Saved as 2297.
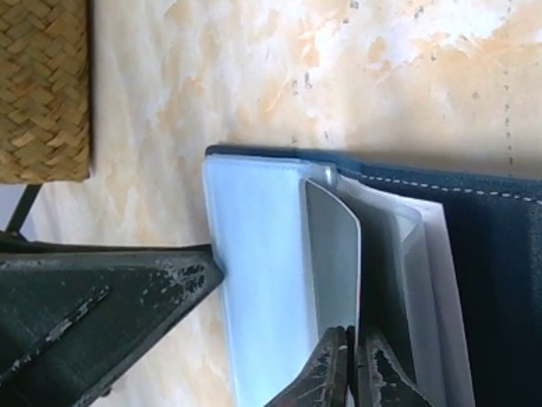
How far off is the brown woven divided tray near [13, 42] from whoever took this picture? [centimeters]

~30.8 centimetres

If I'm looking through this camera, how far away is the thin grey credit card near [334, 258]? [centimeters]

~15.9 centimetres

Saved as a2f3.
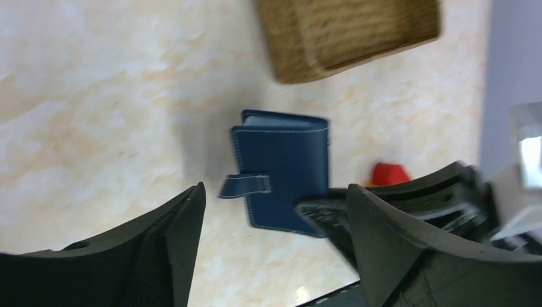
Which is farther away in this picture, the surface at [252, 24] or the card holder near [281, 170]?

the surface at [252, 24]

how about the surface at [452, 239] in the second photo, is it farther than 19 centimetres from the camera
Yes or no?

no

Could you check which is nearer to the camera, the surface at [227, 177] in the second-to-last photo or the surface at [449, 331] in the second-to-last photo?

the surface at [449, 331] in the second-to-last photo

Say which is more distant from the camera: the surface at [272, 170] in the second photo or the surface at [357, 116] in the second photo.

the surface at [357, 116] in the second photo

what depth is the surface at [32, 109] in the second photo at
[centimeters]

~20.9 centimetres

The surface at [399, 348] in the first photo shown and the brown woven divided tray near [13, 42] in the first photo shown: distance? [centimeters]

~25.5 centimetres

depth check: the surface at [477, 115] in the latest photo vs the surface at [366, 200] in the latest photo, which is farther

the surface at [477, 115] in the latest photo

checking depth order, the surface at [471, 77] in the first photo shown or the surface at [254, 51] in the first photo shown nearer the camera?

the surface at [471, 77] in the first photo shown

